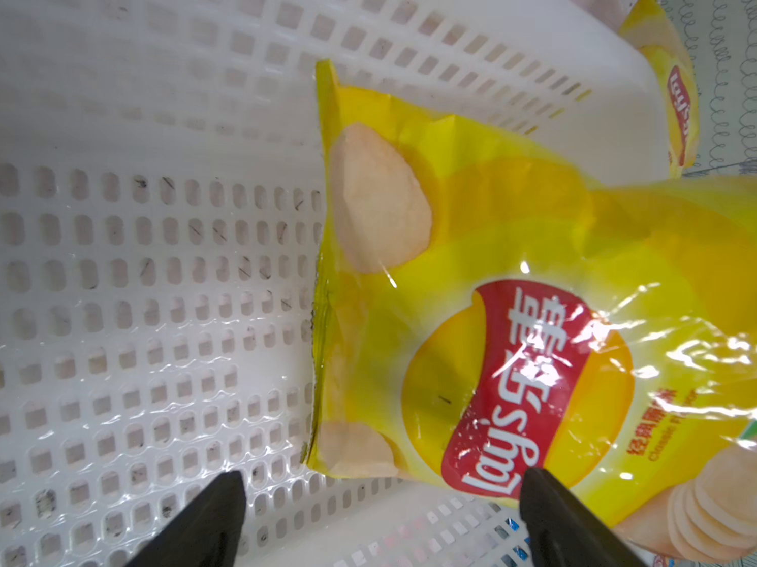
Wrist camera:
Left or right: which way must the jaws travel to line up with the white basket located at (x=113, y=180)?
left

If I wanted my jaws lined up with the yellow chip bag located at (x=631, y=339), how far would I slide sideways? Roughly is fine.
right 3 in

How far forward of the tool tip is the white basket located at (x=113, y=180), along the tool axis? Roughly is fine.
3 in

Self-check: in my camera frame, up or down to aim at the yellow chip bag located at (x=631, y=339)?
up

